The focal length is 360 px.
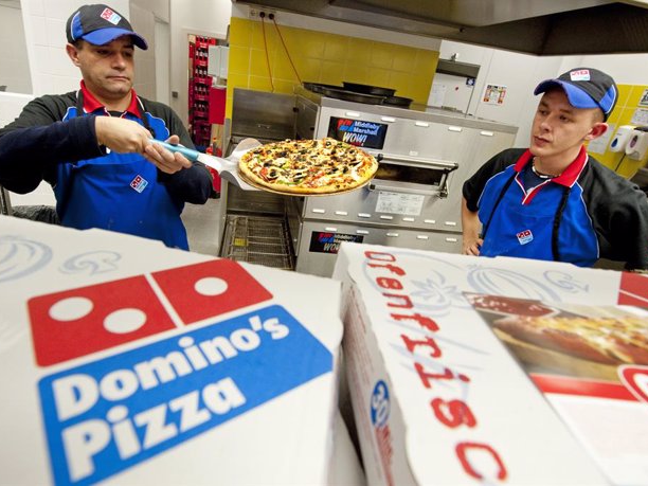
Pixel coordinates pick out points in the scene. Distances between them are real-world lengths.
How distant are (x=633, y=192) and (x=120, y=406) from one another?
1.57m

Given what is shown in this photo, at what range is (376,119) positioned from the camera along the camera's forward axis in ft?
6.41

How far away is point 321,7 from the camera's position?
241 centimetres

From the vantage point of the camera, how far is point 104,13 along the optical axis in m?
1.20

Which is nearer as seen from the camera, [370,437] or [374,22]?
[370,437]

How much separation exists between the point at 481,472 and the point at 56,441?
13.1 inches

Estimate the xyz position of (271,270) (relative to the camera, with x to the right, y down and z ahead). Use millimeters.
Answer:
(-79, 41, 539)

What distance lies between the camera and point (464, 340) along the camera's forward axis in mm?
437

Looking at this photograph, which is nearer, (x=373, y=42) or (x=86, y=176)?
(x=86, y=176)

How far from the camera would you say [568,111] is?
1280 mm

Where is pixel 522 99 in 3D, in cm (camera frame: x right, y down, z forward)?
(226, -164, 418)

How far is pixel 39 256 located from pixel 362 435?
457mm

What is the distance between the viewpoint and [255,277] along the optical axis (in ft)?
1.66

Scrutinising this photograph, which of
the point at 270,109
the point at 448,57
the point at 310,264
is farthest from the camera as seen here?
the point at 448,57

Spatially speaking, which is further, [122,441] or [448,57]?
[448,57]

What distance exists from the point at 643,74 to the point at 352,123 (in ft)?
11.0

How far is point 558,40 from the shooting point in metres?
1.73

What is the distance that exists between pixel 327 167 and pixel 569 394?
127cm

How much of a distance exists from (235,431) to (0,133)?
1274 millimetres

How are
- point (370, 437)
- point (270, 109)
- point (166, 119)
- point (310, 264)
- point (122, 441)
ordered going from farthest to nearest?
1. point (270, 109)
2. point (310, 264)
3. point (166, 119)
4. point (370, 437)
5. point (122, 441)

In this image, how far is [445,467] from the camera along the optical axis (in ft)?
0.95

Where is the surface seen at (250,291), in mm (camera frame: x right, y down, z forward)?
(-97, 64, 474)

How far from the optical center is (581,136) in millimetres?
1304
